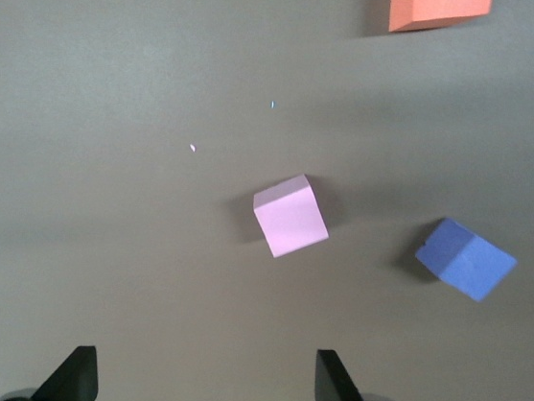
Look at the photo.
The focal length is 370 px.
The width of the purple-blue block located at x=455, y=254 is 0.058 m.
